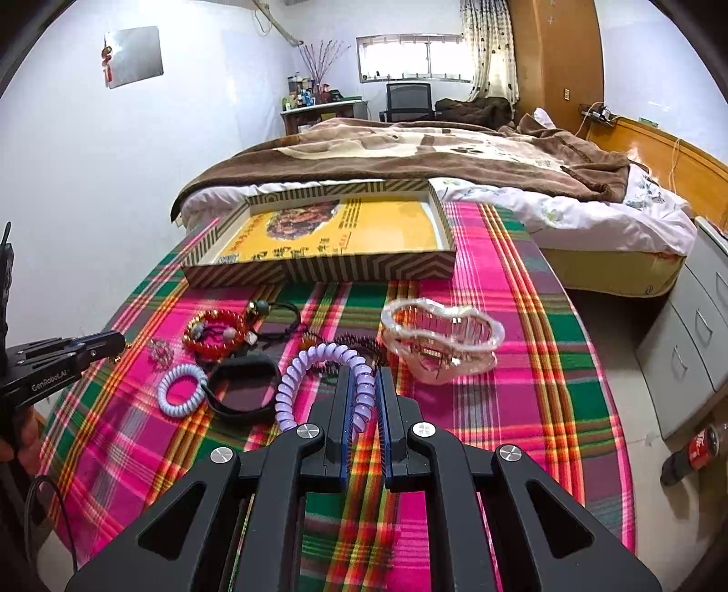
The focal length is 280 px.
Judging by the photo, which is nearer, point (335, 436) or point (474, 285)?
point (335, 436)

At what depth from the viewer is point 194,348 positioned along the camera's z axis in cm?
23.1

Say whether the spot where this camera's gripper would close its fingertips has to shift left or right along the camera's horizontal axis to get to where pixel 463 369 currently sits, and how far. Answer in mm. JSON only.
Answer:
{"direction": "right", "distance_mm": 69}

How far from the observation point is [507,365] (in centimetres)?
19.5

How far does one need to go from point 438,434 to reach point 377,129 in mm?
1547

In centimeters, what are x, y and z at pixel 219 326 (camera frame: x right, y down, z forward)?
(-14.2, 2.1, 25.2)

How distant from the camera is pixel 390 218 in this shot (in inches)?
15.28

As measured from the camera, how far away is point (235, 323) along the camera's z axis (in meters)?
0.252

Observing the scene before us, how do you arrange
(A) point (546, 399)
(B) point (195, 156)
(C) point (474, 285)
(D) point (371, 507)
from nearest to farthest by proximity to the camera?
(D) point (371, 507)
(A) point (546, 399)
(C) point (474, 285)
(B) point (195, 156)

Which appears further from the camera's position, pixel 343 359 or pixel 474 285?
pixel 474 285

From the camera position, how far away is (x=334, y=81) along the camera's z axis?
85.68 inches

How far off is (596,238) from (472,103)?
7.099 ft

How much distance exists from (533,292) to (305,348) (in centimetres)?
23.1

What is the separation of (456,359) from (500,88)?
288.5 cm

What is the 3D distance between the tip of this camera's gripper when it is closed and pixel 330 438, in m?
0.057

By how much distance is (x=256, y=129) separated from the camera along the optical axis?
187.6cm

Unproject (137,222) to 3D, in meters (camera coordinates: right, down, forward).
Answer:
(-1.178, -0.438, 1.067)

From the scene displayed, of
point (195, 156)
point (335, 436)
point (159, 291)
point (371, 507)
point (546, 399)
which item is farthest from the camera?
point (195, 156)

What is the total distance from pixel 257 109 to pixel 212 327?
7.829ft

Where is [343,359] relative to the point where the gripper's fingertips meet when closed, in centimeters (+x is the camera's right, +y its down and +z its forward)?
(-1.0, -1.0, 0.6)

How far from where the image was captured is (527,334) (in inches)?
8.44

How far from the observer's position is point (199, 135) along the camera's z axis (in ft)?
4.385

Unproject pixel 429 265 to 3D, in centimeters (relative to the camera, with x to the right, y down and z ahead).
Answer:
(6.6, -3.9, 26.9)

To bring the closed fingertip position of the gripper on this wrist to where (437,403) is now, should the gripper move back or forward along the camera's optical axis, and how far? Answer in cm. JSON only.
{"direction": "forward", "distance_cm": 5.2}

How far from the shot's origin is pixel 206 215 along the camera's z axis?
778mm

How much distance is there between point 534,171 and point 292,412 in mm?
1060

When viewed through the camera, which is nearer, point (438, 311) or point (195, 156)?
point (438, 311)
